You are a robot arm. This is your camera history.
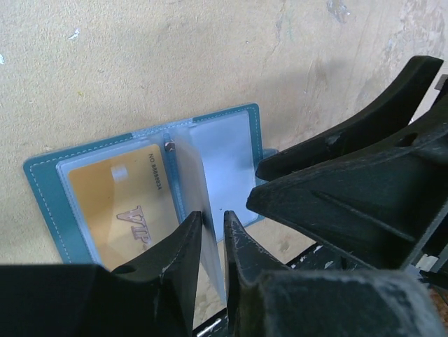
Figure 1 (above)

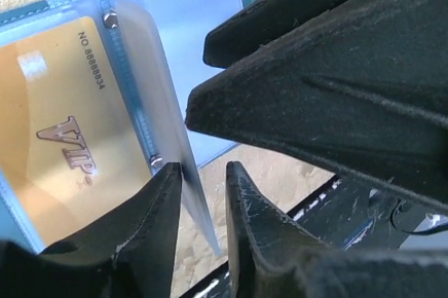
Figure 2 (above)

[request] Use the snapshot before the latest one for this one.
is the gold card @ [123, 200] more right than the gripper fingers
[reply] Nope.
